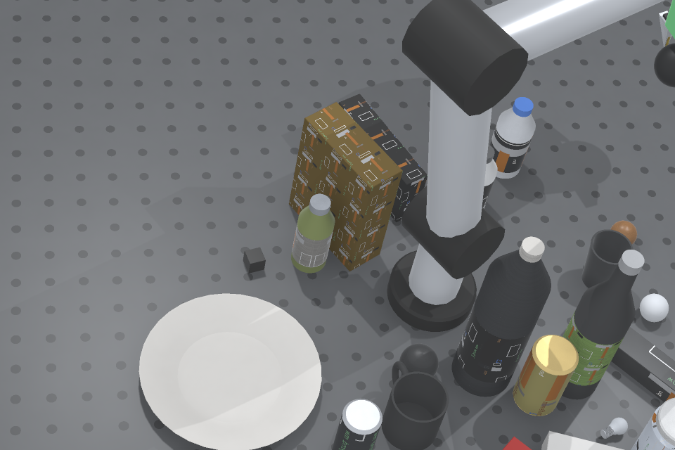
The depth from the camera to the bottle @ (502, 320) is 1.95 metres.
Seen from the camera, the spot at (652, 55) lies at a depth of 2.57 metres.
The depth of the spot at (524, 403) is 2.08 metres.
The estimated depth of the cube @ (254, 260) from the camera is 2.16 metres.
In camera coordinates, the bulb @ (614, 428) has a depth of 2.08 metres.
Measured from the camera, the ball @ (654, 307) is 2.19 metres away.
